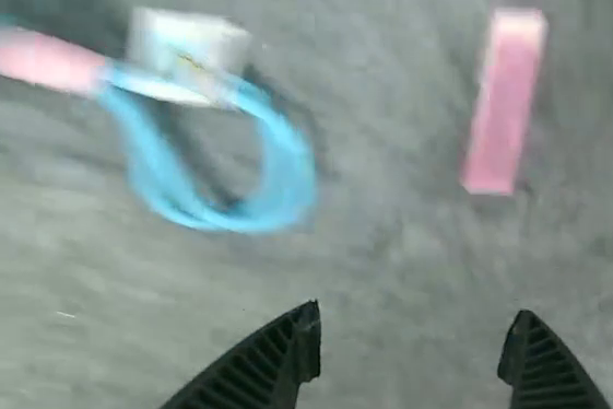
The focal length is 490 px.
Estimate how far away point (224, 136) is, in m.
0.187
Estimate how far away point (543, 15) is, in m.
0.175
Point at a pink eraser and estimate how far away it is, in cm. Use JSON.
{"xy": [503, 98], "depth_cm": 16.9}
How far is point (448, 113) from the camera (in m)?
0.185
